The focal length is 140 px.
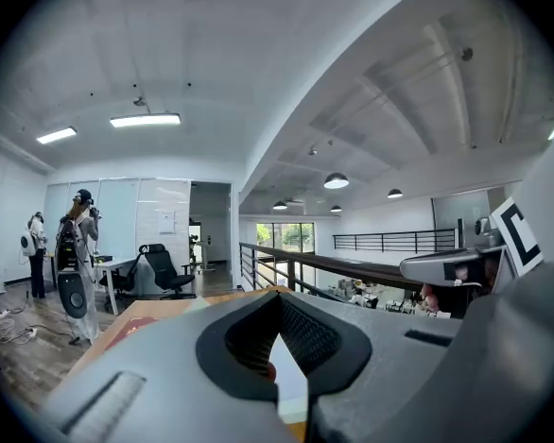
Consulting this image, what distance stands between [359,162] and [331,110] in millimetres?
2553

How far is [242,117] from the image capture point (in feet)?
8.181

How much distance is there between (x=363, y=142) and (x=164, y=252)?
541.8cm

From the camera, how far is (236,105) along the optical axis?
7.147 ft

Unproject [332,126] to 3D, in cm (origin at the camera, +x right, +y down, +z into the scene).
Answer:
(131.1, -228.0, 288.6)

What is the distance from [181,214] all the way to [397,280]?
3.192 m

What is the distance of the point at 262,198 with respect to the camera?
6.222 meters

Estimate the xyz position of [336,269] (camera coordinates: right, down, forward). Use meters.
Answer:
(0.320, 0.263, 0.717)

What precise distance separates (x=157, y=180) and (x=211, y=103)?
1.862 m

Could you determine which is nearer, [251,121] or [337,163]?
[251,121]

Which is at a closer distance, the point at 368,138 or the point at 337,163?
the point at 368,138

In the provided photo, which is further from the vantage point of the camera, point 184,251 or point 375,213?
point 375,213

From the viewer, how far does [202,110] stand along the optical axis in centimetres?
213.1

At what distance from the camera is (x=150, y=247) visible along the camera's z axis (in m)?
2.011

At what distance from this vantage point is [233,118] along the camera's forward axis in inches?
97.82

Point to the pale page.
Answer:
(289, 385)

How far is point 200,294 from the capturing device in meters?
2.537

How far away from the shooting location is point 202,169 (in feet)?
9.147
